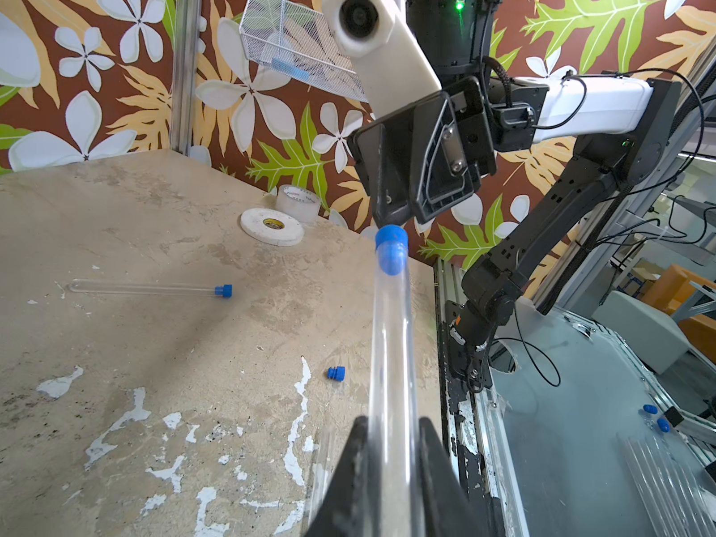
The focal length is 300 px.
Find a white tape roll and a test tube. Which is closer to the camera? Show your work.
White tape roll: at (299, 202), depth ≈ 66.5 cm
Test tube: at (81, 286), depth ≈ 34.5 cm
Compare the depths: 34.5 < 66.5
Closer: test tube
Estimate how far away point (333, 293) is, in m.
0.525
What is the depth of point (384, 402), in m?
0.087
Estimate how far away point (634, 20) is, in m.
0.574
